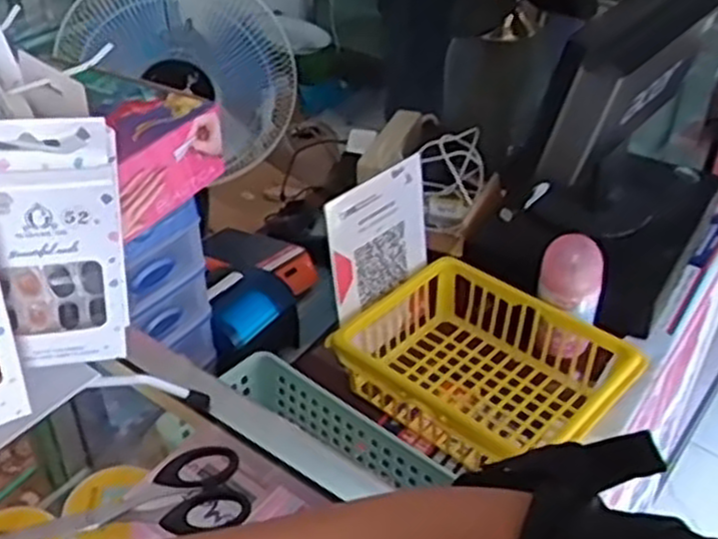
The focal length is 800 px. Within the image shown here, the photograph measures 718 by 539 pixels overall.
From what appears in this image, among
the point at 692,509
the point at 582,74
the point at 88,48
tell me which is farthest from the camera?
the point at 692,509

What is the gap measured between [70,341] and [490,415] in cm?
51.8

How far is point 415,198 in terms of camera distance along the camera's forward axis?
88.6cm

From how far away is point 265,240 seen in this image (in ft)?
3.339

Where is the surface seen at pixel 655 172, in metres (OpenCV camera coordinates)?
(0.383, -0.125, 1.052)

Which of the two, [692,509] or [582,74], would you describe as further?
[692,509]

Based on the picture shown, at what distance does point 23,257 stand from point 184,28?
1.208m

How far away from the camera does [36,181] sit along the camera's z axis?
35.3 centimetres

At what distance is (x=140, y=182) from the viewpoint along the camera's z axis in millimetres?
607

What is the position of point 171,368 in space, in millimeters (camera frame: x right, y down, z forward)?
(-127, 67, 541)

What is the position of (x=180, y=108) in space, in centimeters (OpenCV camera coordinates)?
(-14.6, -13.2, 65.4)

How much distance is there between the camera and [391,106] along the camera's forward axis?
97.33 inches

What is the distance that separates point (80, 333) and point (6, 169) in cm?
10.0

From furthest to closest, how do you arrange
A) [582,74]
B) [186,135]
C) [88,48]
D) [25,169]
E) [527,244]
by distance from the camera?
[88,48] > [527,244] > [582,74] > [186,135] > [25,169]

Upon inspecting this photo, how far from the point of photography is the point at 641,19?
0.888 metres

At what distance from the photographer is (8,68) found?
421 millimetres

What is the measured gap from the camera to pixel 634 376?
0.783 m

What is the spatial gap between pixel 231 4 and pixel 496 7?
20.19 inches

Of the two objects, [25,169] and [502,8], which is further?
[502,8]

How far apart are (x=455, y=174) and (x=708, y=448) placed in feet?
3.215

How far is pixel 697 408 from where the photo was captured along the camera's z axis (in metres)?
1.821

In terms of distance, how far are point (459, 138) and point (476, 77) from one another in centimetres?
8.6
